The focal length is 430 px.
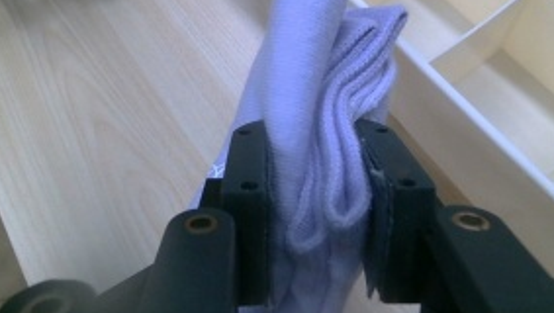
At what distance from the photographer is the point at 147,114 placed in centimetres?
22.9

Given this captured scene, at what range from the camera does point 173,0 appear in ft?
0.815

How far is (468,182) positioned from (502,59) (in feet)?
0.231

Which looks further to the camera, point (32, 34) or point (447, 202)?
point (32, 34)

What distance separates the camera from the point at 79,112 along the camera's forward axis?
238 millimetres

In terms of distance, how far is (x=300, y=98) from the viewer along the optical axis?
0.093 metres

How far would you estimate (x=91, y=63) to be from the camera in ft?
0.811

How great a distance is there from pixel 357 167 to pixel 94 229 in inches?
6.68

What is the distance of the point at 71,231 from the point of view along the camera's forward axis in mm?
217

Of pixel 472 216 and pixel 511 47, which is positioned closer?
pixel 472 216

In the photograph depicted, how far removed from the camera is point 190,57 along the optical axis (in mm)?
234

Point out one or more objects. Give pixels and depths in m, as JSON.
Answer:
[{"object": "folded lilac cloth", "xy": [327, 122], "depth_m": 0.095}, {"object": "divided tray", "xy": [541, 44], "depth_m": 0.173}]

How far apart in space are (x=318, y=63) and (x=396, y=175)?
0.107 ft

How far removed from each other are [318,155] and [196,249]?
0.038 m

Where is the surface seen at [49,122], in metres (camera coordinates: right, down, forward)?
(-0.130, -0.020, 0.240)

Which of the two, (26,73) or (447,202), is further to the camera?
(26,73)

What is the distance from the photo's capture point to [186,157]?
0.216 m

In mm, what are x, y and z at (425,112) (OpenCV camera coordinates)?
(52, -16, 150)
